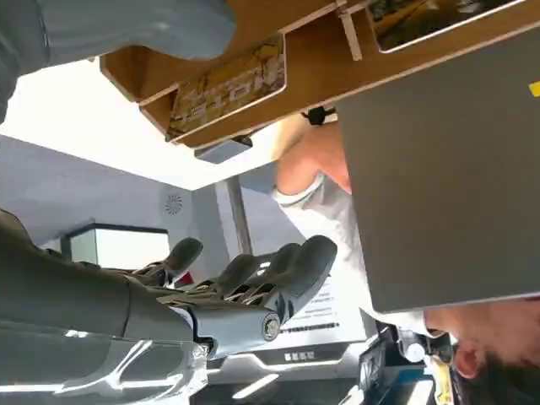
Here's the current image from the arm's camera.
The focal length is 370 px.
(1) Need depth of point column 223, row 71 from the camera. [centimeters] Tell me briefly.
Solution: About 15.5 cm from the camera.
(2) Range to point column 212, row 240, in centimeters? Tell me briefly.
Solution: I'd say 151.1 cm.
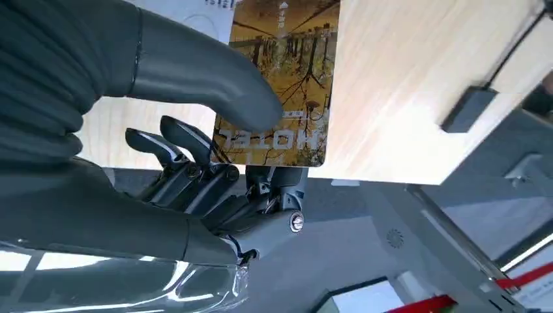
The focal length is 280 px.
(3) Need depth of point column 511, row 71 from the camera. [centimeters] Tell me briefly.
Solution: About 37.8 cm from the camera.
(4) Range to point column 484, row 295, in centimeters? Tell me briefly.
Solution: I'd say 104.8 cm.
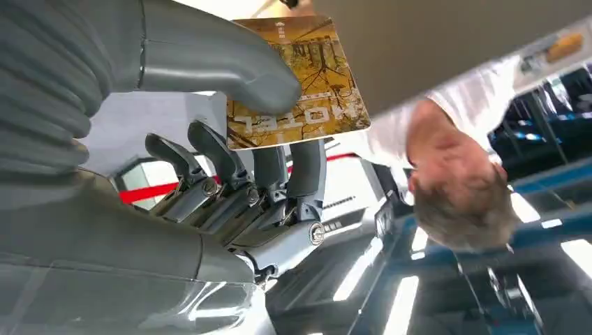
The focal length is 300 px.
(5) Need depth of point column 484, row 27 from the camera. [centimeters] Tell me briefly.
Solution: About 24.8 cm from the camera.
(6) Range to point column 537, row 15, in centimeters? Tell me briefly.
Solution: I'd say 23.1 cm.
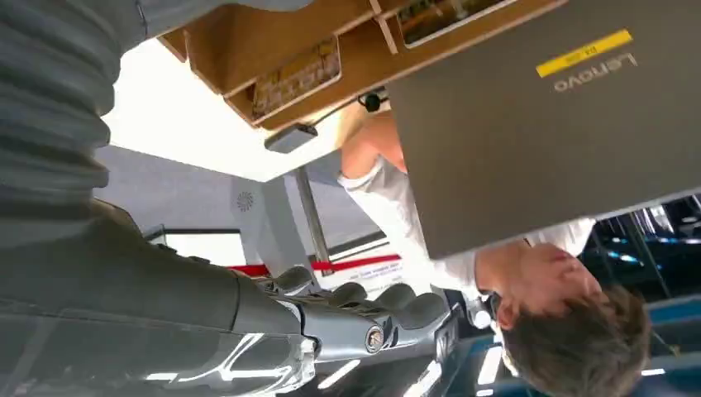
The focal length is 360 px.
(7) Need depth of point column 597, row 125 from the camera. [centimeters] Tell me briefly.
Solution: About 28.6 cm from the camera.
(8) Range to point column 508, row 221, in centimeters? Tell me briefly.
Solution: I'd say 29.2 cm.
